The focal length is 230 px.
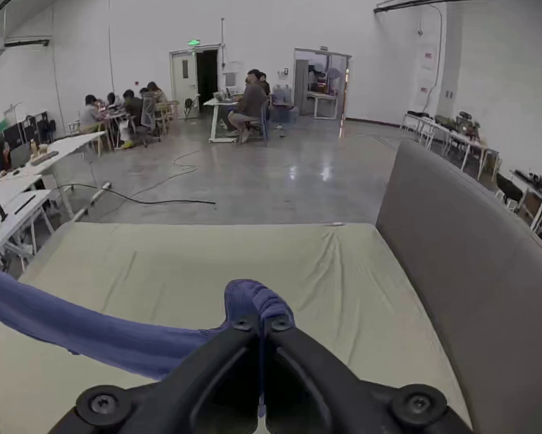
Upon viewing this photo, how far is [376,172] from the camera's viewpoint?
319.5cm

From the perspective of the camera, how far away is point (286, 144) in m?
4.02

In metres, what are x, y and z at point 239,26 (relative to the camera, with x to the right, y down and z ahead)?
(-0.781, -5.182, 4.669)

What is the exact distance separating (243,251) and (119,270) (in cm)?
58.0

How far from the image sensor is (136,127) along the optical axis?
360.3 cm

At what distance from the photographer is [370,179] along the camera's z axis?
2.97 m

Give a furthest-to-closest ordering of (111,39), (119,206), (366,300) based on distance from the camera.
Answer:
1. (111,39)
2. (119,206)
3. (366,300)

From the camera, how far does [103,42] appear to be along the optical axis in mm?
4129

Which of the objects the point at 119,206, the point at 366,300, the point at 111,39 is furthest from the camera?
the point at 111,39

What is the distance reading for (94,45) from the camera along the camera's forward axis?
408.6 centimetres

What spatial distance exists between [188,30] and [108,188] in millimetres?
5223

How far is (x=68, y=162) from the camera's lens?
3.49 m

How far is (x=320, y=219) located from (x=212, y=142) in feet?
9.38

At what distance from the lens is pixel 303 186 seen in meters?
2.67

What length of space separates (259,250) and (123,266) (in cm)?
63.5

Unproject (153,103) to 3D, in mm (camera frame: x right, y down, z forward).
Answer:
(-2248, -2185, 3593)

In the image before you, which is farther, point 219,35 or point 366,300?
point 219,35

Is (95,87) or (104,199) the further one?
(95,87)

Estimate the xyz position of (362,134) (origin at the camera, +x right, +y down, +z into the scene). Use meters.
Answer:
(2.339, -2.085, 5.211)

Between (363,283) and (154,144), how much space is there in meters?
4.52

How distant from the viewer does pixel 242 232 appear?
111.6 centimetres

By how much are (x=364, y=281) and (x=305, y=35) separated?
6.72 metres

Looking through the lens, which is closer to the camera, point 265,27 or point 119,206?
point 119,206
